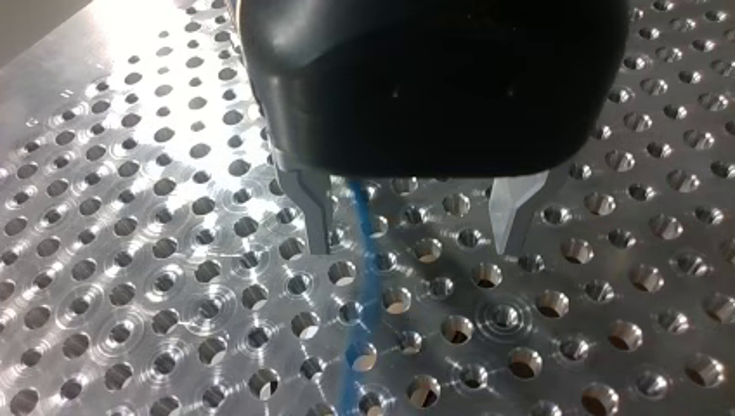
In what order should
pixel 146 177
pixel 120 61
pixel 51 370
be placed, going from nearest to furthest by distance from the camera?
1. pixel 51 370
2. pixel 146 177
3. pixel 120 61

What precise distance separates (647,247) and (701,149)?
0.043 m

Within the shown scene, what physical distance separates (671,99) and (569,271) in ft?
0.261

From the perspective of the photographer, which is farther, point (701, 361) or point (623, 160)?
point (623, 160)

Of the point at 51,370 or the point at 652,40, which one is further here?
the point at 652,40

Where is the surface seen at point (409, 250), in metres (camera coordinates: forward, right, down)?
(0.161, 0.011, 0.008)

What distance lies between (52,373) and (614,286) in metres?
0.162

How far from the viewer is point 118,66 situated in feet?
0.770

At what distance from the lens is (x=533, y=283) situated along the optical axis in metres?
0.150

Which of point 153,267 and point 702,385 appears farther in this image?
point 153,267

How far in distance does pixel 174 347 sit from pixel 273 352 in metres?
0.030

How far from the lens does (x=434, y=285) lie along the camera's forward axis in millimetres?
154

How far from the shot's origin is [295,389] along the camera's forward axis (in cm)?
14.1

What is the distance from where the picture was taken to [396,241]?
16.3 centimetres

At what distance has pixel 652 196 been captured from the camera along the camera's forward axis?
0.527 ft

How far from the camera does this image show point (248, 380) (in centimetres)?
14.4

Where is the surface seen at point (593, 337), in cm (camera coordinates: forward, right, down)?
(13.9, 5.8, 3.0)

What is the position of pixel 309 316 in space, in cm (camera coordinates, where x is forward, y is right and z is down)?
(15.4, -1.9, 2.7)

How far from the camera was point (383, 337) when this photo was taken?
0.146 m

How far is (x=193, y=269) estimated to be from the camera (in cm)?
16.8

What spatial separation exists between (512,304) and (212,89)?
0.486 feet

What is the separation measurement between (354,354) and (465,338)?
0.031 meters

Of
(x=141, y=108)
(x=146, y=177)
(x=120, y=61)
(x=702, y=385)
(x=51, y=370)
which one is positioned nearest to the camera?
(x=702, y=385)
